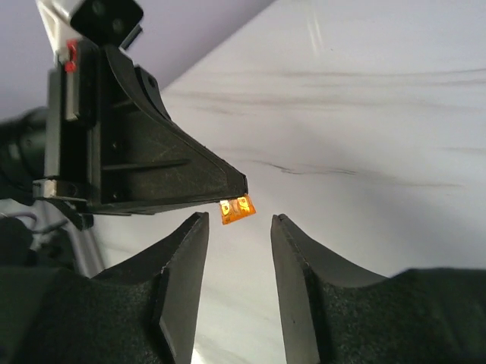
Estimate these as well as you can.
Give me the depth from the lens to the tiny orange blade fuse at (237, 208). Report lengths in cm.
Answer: About 15.8cm.
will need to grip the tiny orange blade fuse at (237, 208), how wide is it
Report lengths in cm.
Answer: About 1.1cm.
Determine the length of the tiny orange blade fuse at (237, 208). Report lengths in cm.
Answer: About 1.8cm.
